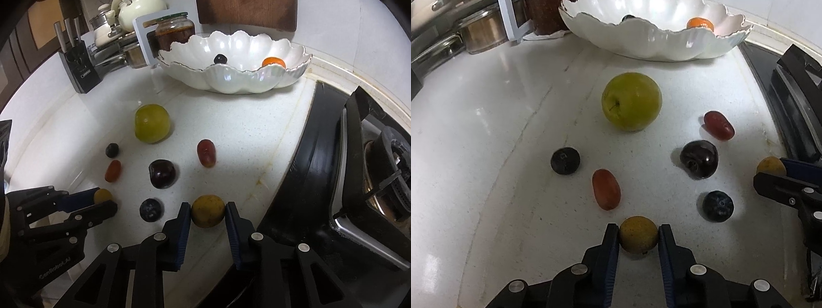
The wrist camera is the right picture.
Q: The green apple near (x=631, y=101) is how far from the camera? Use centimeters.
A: 14.6 centimeters
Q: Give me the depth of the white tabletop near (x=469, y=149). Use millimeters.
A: 162 millimeters
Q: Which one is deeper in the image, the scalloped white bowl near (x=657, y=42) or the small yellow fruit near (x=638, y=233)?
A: The scalloped white bowl
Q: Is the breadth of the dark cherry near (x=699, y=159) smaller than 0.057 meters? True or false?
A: True
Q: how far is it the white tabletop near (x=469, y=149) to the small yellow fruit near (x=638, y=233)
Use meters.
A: 0.189 meters
